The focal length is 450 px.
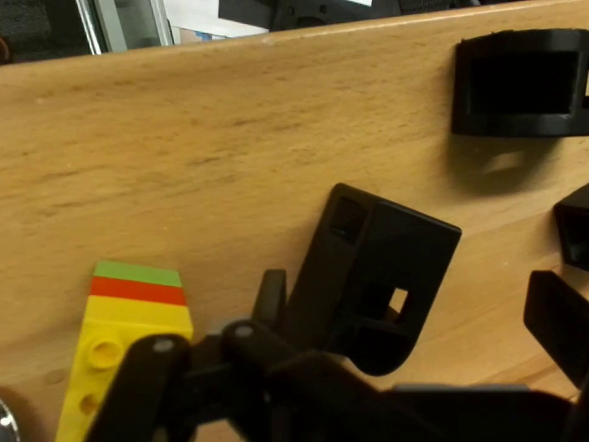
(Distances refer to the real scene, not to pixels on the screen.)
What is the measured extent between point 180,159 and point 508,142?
17.0cm

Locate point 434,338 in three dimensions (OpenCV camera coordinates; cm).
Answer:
(8.0, 6.7, 25.1)

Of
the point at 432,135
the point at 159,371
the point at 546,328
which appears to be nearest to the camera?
the point at 159,371

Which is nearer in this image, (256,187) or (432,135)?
(256,187)

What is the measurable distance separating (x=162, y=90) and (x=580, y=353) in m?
0.168

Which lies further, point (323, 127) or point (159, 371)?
point (323, 127)

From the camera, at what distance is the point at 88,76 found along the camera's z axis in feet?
0.552

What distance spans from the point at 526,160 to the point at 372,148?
0.318 feet

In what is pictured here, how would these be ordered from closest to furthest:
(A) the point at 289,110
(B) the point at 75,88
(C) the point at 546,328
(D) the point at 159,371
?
(D) the point at 159,371
(C) the point at 546,328
(B) the point at 75,88
(A) the point at 289,110

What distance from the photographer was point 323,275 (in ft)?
0.621

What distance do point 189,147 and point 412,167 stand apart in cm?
10.7

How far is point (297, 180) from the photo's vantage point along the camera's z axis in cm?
20.3

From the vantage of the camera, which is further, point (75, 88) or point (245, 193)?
point (245, 193)

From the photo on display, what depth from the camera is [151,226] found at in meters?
0.188

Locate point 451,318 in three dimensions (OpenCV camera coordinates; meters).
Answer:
(0.090, 0.056, 0.252)

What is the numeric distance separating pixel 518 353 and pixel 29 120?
0.287m

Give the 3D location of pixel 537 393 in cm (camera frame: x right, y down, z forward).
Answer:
(5.2, 3.7, 9.3)

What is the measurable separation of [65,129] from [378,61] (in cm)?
13.1

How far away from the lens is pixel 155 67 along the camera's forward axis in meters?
0.174

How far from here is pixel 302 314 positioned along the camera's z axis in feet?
0.643

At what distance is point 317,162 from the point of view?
204 millimetres

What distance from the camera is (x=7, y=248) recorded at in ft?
0.567

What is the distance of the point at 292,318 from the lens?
8.00 inches
